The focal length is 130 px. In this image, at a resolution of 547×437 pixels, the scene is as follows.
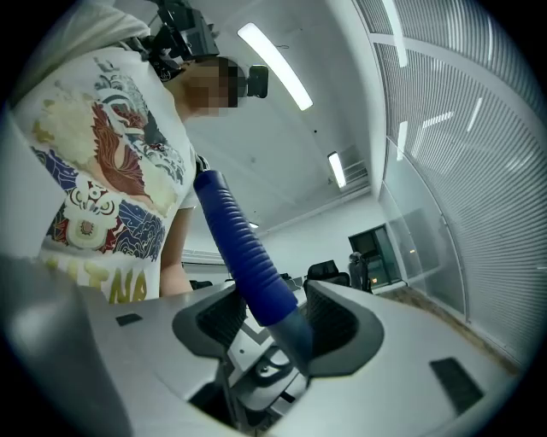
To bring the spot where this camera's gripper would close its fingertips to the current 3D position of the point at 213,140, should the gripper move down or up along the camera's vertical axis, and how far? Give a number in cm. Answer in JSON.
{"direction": "up", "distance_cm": 169.8}

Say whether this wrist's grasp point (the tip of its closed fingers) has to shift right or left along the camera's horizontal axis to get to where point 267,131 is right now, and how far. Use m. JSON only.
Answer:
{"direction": "left", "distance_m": 0.183}

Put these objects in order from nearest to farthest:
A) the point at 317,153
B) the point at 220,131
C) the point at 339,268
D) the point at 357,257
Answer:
1. the point at 220,131
2. the point at 357,257
3. the point at 317,153
4. the point at 339,268

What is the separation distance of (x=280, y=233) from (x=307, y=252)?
134.6 centimetres

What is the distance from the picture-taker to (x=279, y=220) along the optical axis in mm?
5220

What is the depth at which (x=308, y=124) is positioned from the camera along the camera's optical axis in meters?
2.431

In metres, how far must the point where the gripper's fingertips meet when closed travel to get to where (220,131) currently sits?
3.013

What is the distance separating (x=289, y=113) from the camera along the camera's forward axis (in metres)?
2.137

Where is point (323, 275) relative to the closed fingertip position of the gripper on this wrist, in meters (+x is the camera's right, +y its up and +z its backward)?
(0.559, -0.633, -1.296)

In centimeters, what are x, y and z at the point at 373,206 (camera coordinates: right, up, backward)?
(307.7, 36.7, -355.6)

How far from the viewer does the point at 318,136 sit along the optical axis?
271.0cm

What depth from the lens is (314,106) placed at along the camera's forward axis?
2.075m

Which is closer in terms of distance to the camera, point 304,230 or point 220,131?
point 220,131

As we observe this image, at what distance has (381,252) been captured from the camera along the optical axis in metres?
3.330

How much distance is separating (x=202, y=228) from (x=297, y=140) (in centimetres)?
437.5

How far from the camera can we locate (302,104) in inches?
52.97

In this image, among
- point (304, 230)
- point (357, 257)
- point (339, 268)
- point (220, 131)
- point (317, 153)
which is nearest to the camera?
point (220, 131)

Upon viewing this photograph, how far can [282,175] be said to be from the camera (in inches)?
141.57

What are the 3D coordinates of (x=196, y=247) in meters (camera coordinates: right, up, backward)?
(-2.902, -1.096, -4.125)

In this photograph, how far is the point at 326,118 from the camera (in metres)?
2.318

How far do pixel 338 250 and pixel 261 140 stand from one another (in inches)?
153.23

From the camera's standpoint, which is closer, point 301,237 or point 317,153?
point 317,153

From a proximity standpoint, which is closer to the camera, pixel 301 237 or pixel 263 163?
pixel 263 163

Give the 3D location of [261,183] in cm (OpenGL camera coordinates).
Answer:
(-43.5, 101.1, -367.4)

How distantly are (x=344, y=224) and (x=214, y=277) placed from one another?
5.107m

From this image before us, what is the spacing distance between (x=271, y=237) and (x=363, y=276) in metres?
4.075

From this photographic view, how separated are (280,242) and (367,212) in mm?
3338
